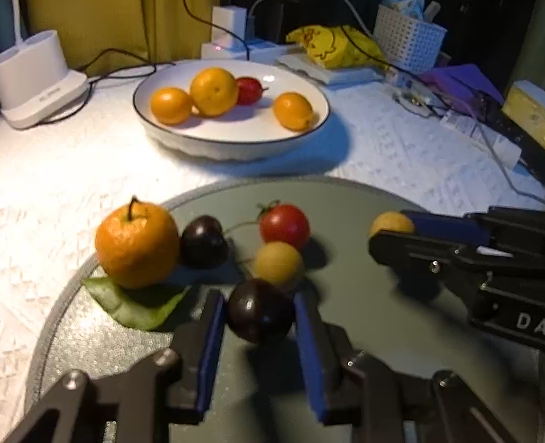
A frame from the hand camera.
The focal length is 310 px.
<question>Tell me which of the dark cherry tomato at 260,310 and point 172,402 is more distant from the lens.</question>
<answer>the dark cherry tomato at 260,310</answer>
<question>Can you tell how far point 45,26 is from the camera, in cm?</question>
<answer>approximately 23.5 centimeters</answer>
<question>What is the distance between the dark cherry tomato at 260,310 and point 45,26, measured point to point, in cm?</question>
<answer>approximately 39.8 centimeters</answer>
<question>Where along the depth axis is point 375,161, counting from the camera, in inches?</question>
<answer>approximately 10.5 inches</answer>
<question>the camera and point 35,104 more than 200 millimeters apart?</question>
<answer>yes</answer>
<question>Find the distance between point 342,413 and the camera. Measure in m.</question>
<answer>approximately 0.061 meters</answer>
